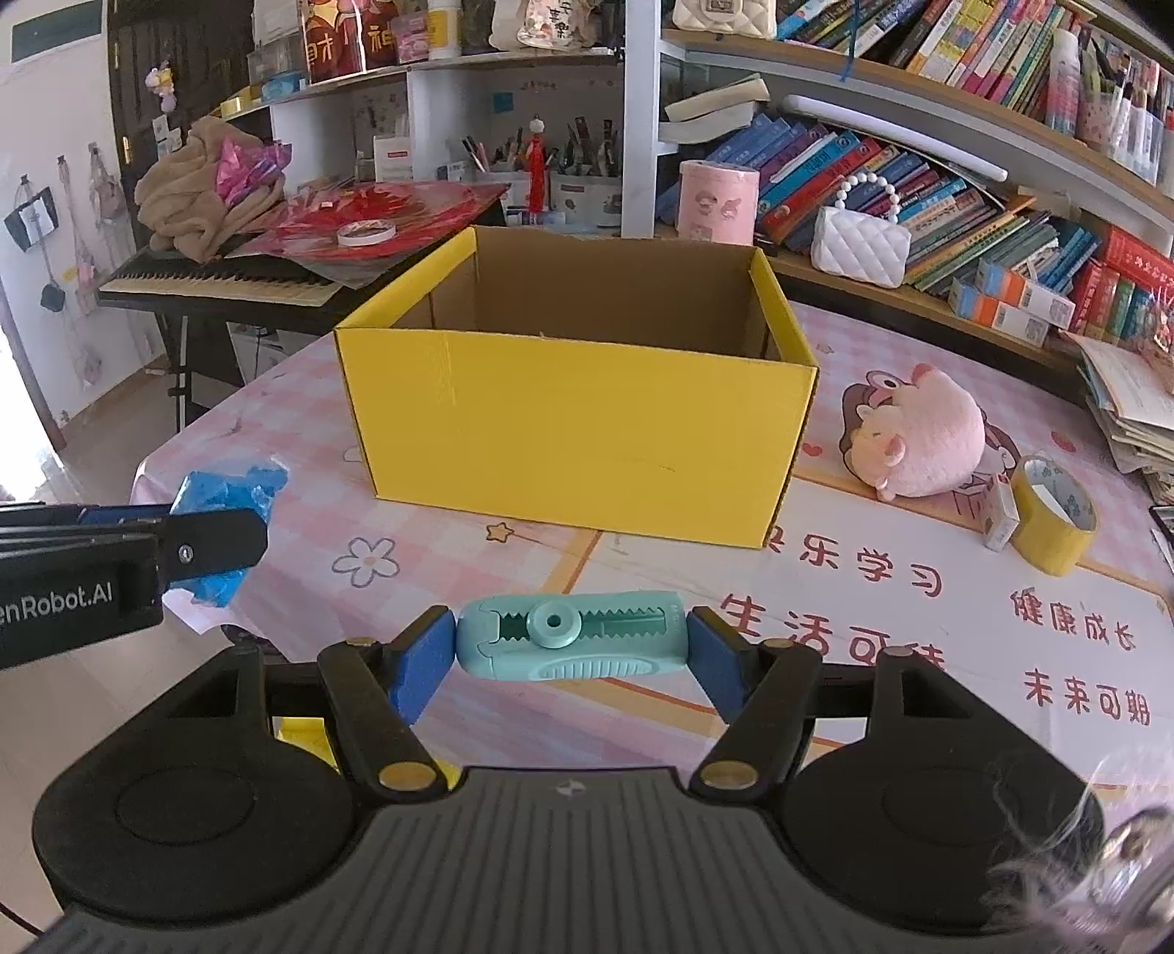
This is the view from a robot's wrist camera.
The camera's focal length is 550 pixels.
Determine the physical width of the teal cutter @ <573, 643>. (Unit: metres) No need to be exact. 0.02 m
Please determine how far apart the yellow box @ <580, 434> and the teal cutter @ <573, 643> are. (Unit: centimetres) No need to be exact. 16 cm
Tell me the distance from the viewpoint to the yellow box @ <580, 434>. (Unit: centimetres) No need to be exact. 27 cm
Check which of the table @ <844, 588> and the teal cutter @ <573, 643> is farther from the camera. the table
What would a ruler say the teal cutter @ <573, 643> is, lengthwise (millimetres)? 57 mm
